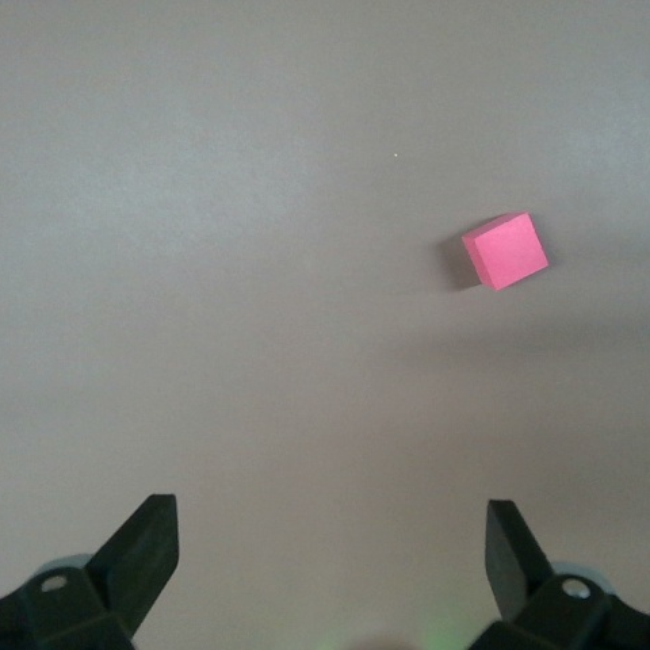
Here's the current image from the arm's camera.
Input: how far sideways is the red cube from the tool tip
(Unit: m)
Output: right 0.149m
